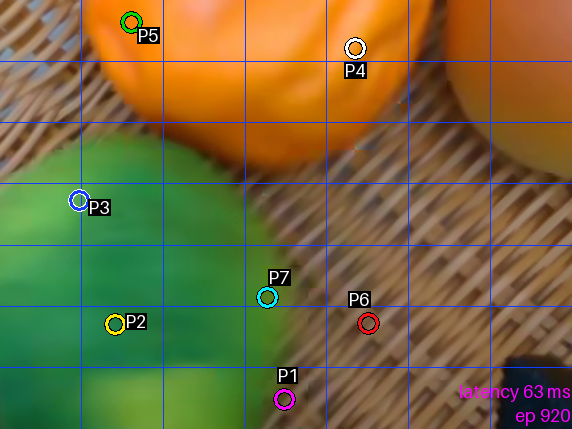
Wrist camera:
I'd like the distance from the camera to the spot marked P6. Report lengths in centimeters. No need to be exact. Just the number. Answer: 19
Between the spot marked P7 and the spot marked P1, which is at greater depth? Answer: spot marked P1
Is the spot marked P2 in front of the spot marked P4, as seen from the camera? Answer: Yes
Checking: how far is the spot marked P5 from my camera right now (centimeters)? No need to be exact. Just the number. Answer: 16
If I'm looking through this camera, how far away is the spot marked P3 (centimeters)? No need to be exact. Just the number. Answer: 14
